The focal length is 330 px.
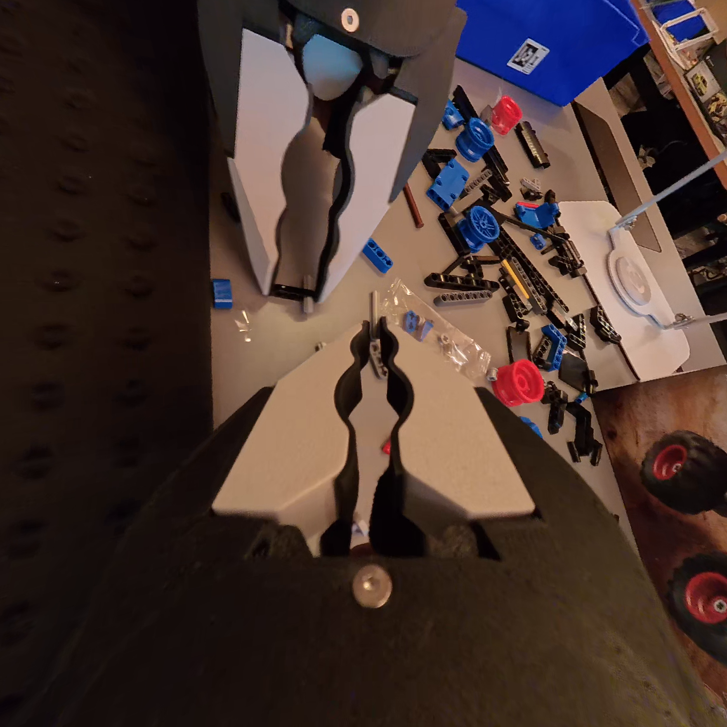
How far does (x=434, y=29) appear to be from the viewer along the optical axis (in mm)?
121

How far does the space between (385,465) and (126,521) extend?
116mm

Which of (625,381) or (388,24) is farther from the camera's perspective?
(625,381)

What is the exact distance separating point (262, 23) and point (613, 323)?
0.385 meters

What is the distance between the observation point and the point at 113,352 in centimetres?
12.8

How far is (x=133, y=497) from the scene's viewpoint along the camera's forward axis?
0.119 metres

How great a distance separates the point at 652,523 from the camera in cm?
24.8

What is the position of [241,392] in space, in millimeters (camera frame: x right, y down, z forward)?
(-58, 14, 163)

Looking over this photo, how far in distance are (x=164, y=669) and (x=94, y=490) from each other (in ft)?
0.316

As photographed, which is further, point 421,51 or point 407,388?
point 421,51

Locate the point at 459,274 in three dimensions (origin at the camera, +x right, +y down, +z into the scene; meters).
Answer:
(0.077, -0.071, 0.260)

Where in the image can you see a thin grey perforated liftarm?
[376,347]

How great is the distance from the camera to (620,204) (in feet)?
1.507

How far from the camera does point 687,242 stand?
93.37 inches

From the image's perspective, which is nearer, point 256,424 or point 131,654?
point 131,654

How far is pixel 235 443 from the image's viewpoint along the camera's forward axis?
78 millimetres

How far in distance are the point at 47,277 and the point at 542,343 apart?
12.06 inches

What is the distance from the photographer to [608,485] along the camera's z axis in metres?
0.266
